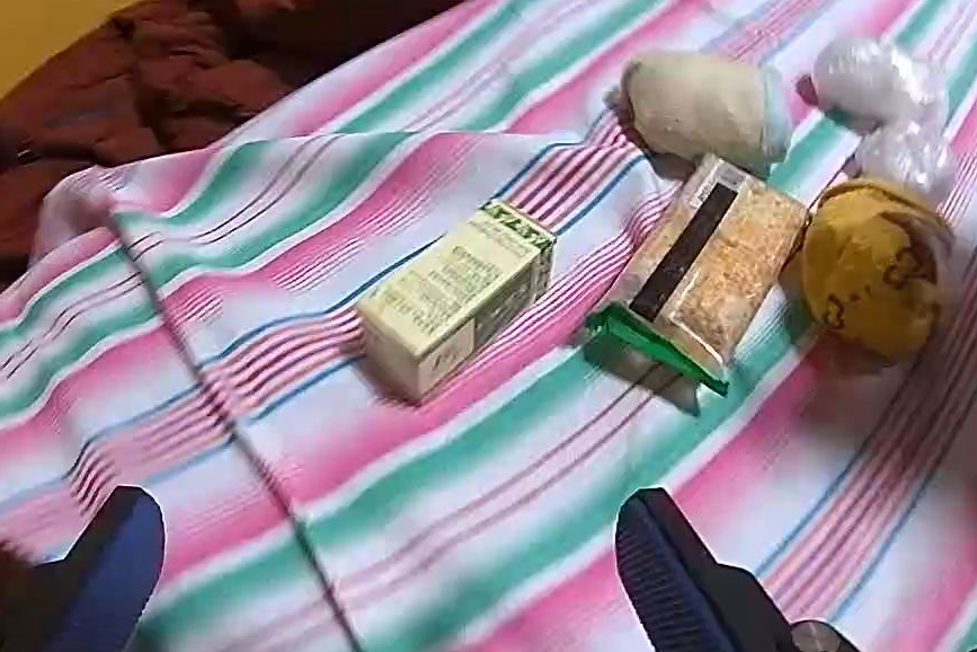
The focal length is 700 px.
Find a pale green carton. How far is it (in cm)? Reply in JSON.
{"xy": [459, 296], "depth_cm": 23.3}
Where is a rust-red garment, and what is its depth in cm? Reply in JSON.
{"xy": [202, 56], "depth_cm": 58.9}
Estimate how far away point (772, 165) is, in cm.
26.4
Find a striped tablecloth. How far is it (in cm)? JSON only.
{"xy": [515, 530], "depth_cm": 21.2}
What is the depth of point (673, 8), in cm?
35.1
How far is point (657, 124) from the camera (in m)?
0.274
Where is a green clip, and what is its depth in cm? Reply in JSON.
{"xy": [656, 347], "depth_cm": 22.5}
